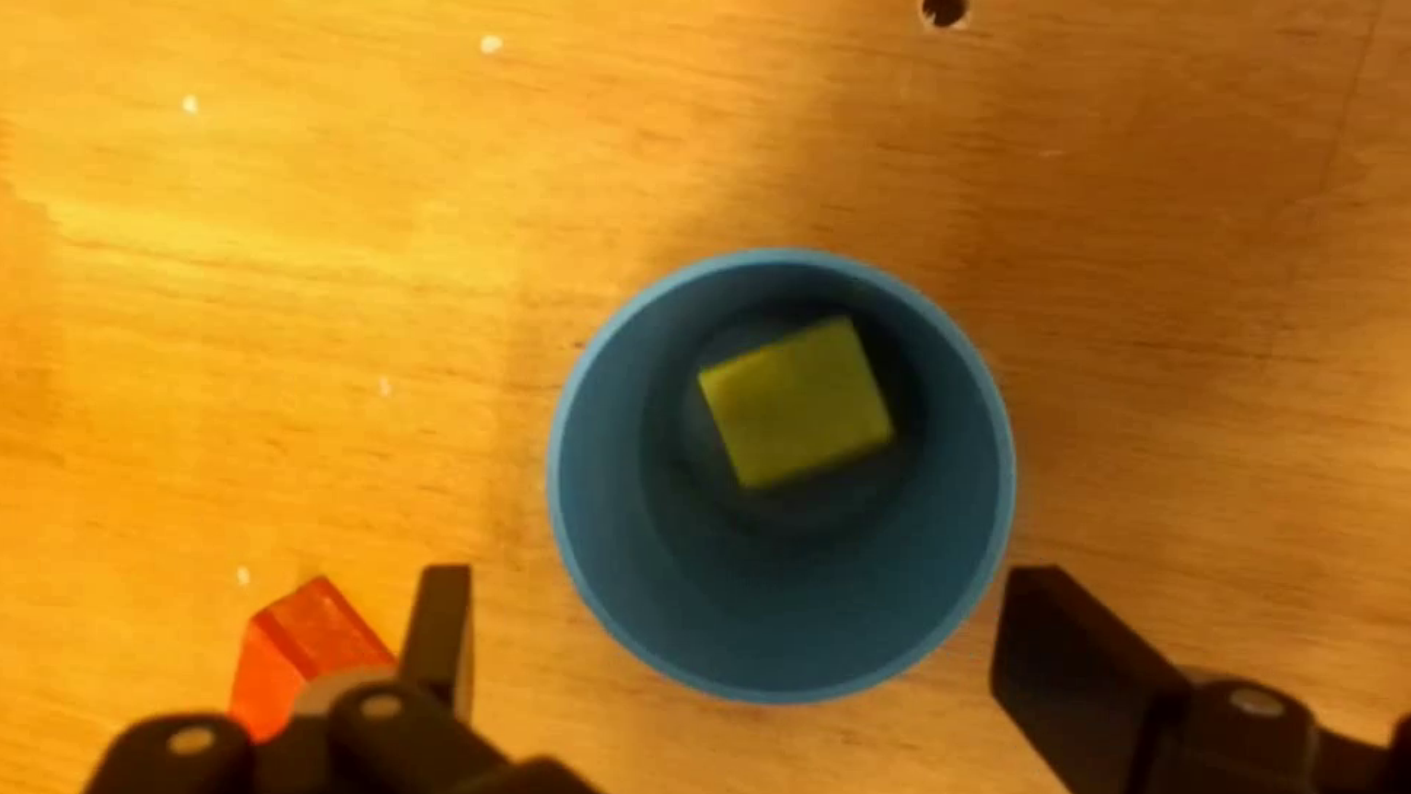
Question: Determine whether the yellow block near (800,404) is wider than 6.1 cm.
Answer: Nope.

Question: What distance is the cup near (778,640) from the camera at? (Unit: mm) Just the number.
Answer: 213

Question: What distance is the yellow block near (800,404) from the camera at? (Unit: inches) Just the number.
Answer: 9.6

